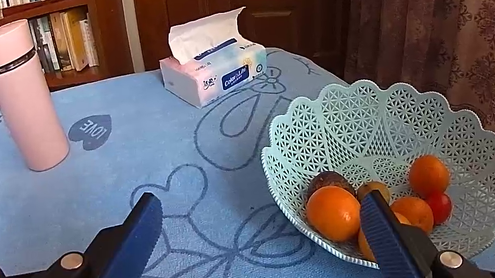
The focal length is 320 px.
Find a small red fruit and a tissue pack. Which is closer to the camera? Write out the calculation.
Small red fruit: pixel (441, 206), depth ≈ 22.2 cm
Tissue pack: pixel (211, 70), depth ≈ 40.0 cm
Depths: 22.2 < 40.0
Answer: small red fruit
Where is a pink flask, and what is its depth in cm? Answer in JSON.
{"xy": [22, 101], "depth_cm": 26.1}
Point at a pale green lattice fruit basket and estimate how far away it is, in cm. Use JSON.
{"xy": [368, 112], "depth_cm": 32.7}
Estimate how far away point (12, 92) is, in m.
0.25
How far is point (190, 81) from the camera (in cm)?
39.5
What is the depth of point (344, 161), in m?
0.31
